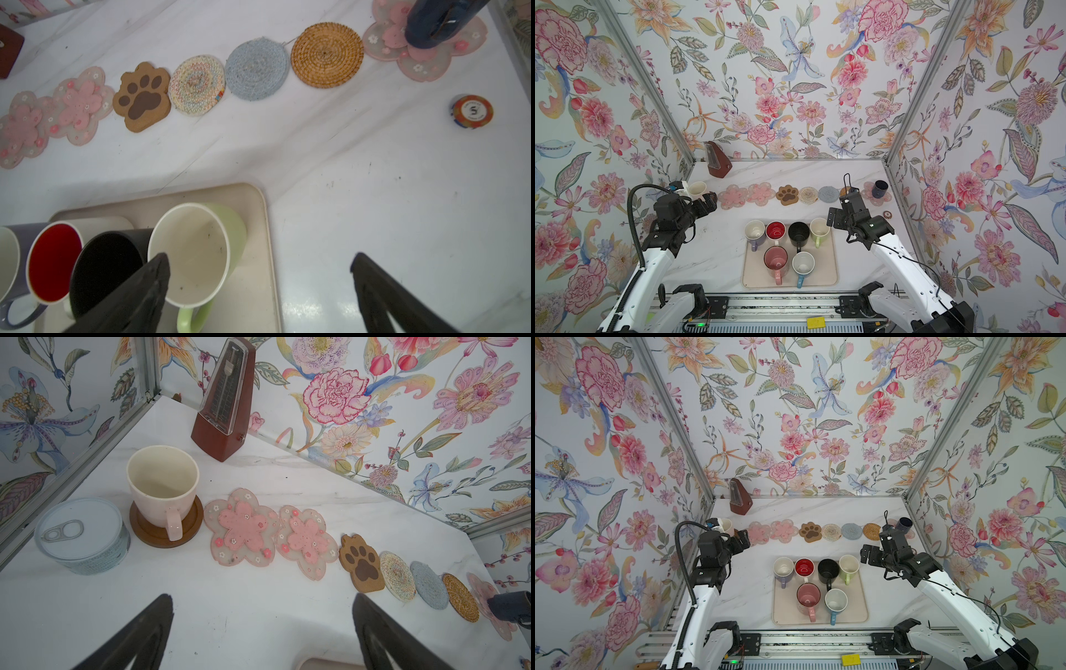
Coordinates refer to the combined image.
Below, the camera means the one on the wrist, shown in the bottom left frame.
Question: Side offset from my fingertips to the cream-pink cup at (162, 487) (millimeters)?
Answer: 151 mm left, more or less.

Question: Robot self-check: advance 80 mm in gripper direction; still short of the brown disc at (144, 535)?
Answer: yep

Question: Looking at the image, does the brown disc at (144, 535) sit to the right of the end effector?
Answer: nope

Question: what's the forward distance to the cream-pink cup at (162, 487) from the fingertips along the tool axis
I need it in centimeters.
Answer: 20.4 cm from the fingertips.

